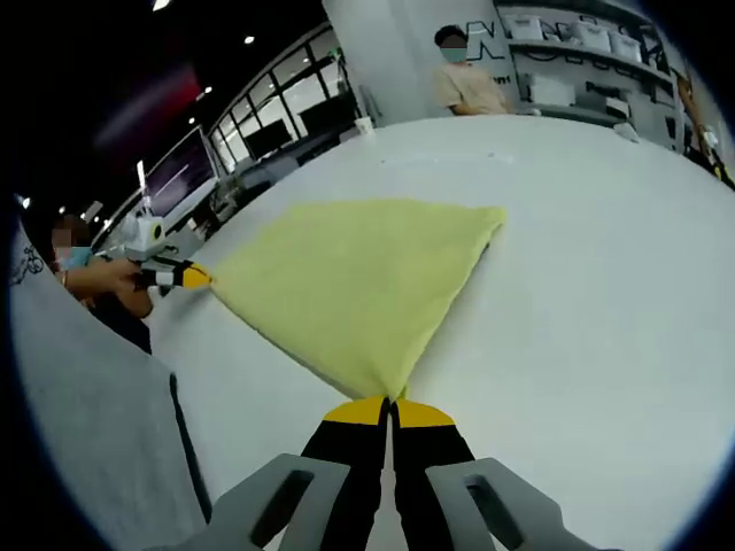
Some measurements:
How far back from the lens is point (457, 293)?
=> around 0.17m
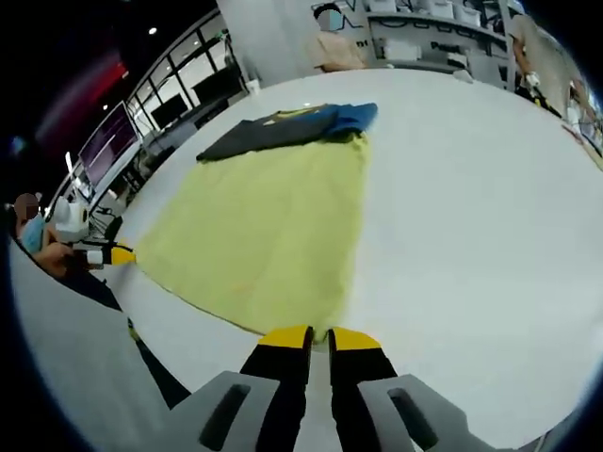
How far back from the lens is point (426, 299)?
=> around 0.12m
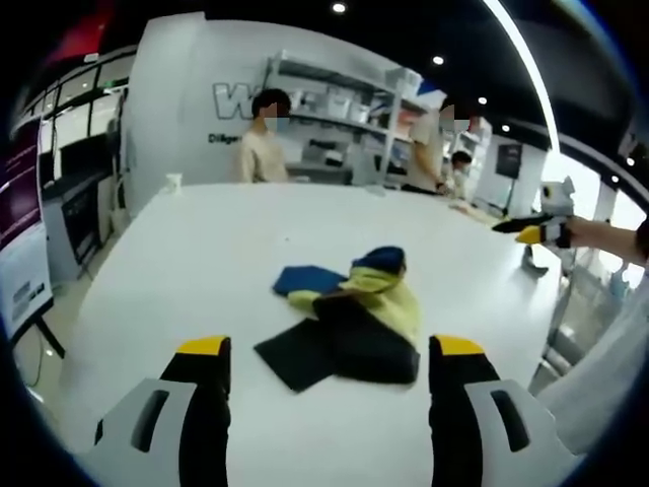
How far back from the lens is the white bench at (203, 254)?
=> around 0.43m
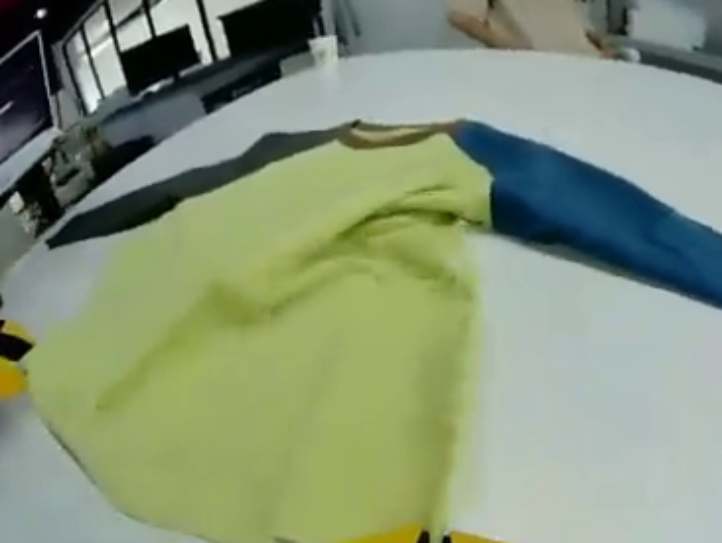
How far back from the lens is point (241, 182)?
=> around 0.38m
